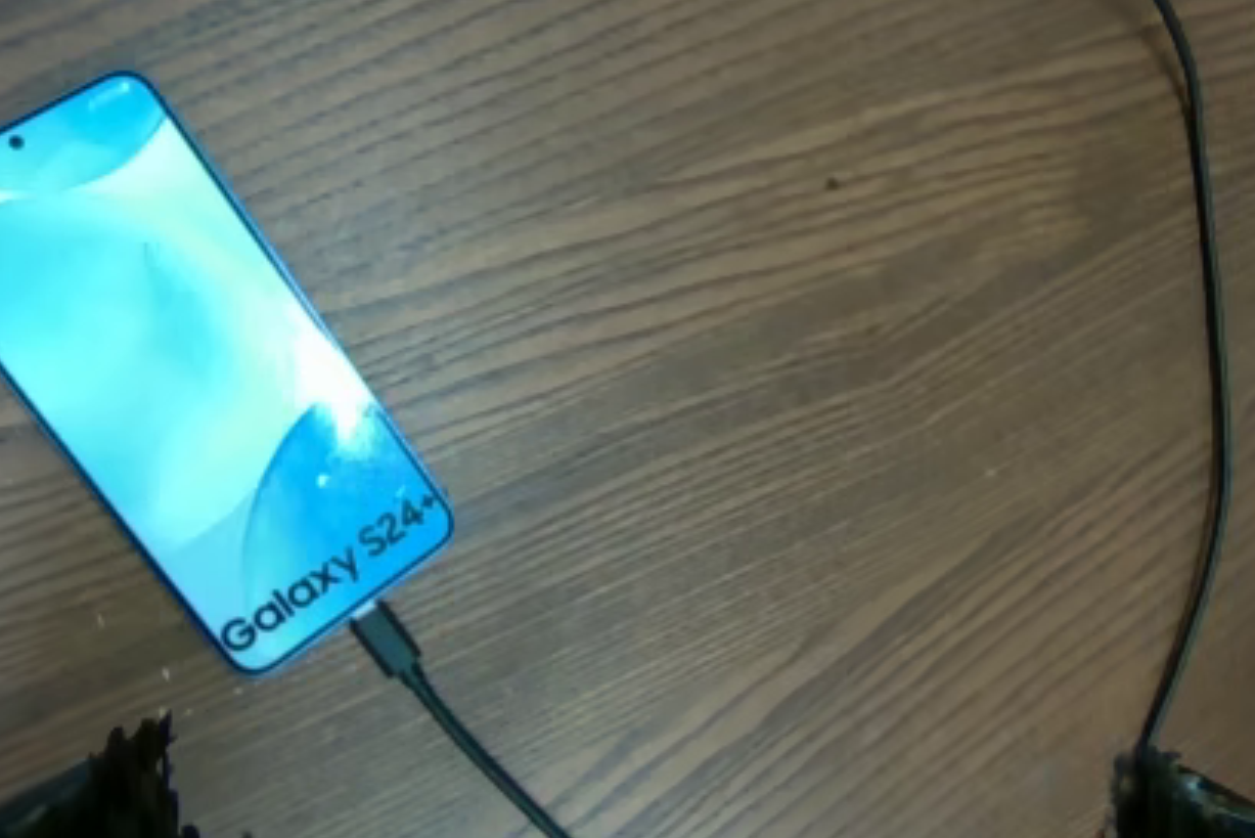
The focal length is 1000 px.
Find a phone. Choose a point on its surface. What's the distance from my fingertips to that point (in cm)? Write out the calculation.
Where the fingertips would meet: at (643, 806), depth ≈ 9.5 cm
Phone: at (81, 237), depth ≈ 26.3 cm
Ahead = object depth − fingertip depth = 26.3 − 9.5 = 16.8 cm
Right of the fingertips ≈ -15.1 cm
Down from the fingertips ≈ -9.1 cm
Straight-line distance = √(ahead² + right² + down²) = √(16.8² + (-15.1)² + (-9.1)²) = 24.4 cm
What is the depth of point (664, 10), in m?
0.330
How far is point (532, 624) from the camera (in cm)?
31.5
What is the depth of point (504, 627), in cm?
31.2
